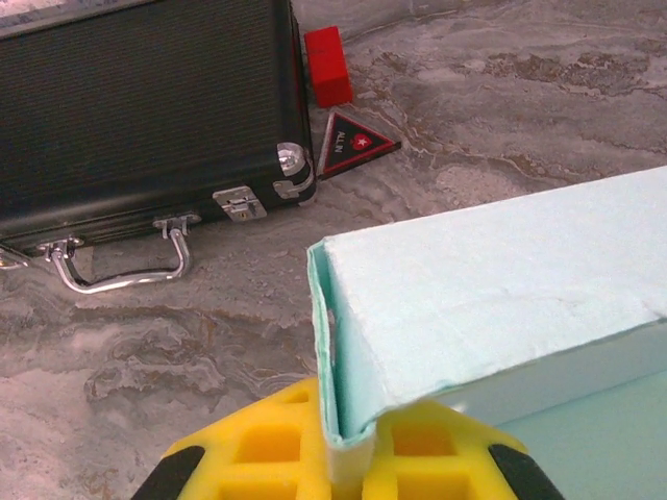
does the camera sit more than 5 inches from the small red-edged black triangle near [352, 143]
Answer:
Yes
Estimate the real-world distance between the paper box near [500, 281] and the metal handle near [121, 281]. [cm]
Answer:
About 30.6 centimetres, straight-line.
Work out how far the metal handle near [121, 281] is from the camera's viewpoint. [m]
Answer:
Somewhere near 0.306 metres.
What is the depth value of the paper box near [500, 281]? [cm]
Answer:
The camera is 6.7 centimetres from the paper box near [500, 281].
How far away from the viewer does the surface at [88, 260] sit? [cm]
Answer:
Around 32.9 centimetres.
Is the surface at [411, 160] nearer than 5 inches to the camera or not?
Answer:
No
